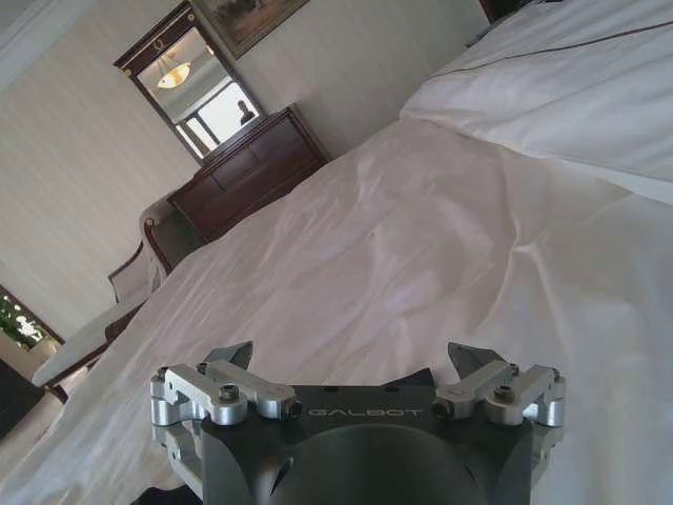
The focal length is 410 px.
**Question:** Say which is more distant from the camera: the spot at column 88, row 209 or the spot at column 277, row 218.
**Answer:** the spot at column 88, row 209

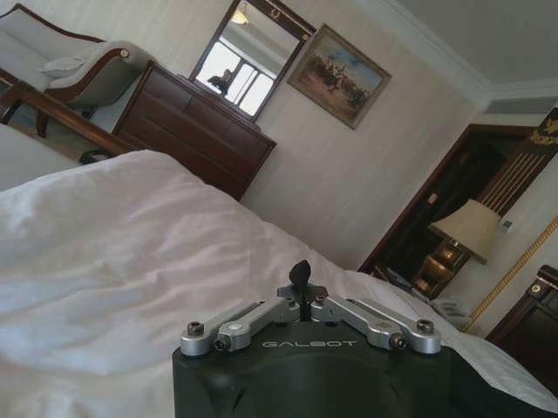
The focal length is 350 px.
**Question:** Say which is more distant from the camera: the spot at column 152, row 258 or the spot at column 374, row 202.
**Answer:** the spot at column 374, row 202

